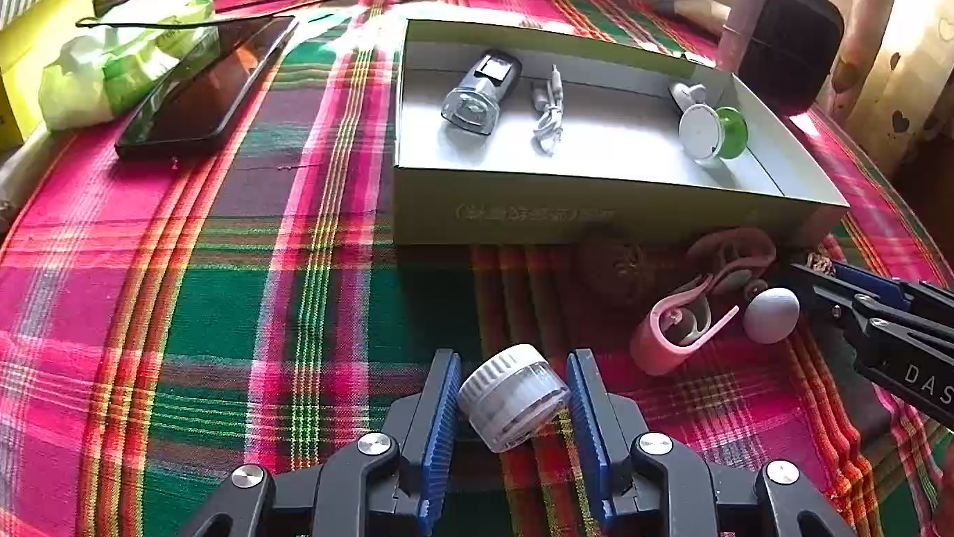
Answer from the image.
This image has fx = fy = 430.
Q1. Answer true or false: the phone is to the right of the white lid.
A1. False

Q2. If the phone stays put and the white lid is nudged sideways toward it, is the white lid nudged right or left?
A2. Left

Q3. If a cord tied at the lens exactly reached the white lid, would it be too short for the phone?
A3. Yes

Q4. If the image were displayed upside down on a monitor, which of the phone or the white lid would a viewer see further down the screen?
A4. The phone

